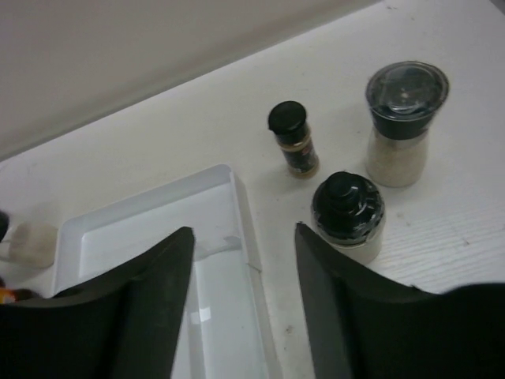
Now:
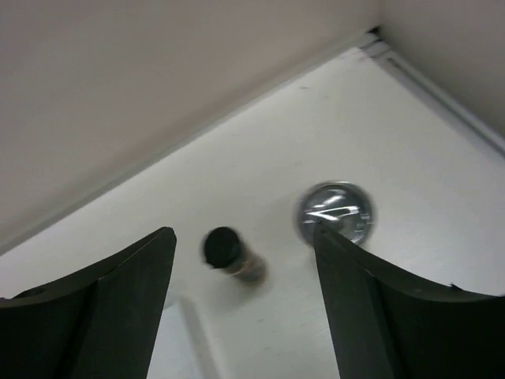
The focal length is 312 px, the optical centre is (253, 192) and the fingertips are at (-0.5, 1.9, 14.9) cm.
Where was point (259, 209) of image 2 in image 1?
[322, 114]
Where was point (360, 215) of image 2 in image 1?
[434, 89]
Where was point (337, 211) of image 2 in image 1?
[411, 84]
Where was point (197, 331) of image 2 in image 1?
[245, 208]
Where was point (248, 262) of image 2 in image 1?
[305, 144]
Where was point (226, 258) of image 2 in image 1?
[288, 128]
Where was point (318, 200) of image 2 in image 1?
[393, 75]
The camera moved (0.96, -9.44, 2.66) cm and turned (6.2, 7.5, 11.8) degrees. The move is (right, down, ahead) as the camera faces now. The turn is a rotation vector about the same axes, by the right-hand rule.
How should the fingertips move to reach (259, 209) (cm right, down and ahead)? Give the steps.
Match in image 1: (322, 114)
Lens distortion: small
Corrected for the turn = (322, 114) rotated by (-6.2, -7.5, -11.8) degrees = (266, 142)
Disparity in y = 142 - 209 = -67 px
Pixels from centre = 142 - 192 = -50 px
Depth = (focal length * move down - pixels from centre * move ahead) / disparity = (312 * (-9.44) - (-50) * 2.66) / (-67) = (-2945.28 - (-133)) / (-67) = -2812.28 / (-67) = 42.0 cm
Right of the camera = (x - centre x) * depth / focal length = (259 - 253) * 42.0 / 312 = 0.8 cm
Down from the camera = (y - centre y) * depth / focal length = (209 - 192) * 42.0 / 312 = 2.3 cm
Offset = (right, down, depth) - fingertips = (0.8, 2.3, 42.0) - (-0.5, 1.9, 14.9) = (1.3, 0.4, 27.1) cm
Between the fingers? no
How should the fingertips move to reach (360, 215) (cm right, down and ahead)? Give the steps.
Match in image 1: (434, 89)
Lens distortion: small
Corrected for the turn = (434, 89) rotated by (-6.2, -7.5, -11.8) degrees = (360, 103)
Disparity in y = 103 - 215 = -112 px
Pixels from centre = 103 - 192 = -89 px
Depth = (focal length * move down - pixels from centre * move ahead) / disparity = (312 * (-9.44) - (-89) * 2.66) / (-112) = (-2945.28 - (-236.74)) / (-112) = -2708.54 / (-112) = 24.2 cm
Right of the camera = (x - centre x) * depth / focal length = (360 - 253) * 24.2 / 312 = 8.3 cm
Down from the camera = (y - centre y) * depth / focal length = (215 - 192) * 24.2 / 312 = 1.8 cm
Offset = (right, down, depth) - fingertips = (8.3, 1.8, 24.2) - (-0.5, 1.9, 14.9) = (8.8, -0.1, 9.3) cm
Between the fingers? no
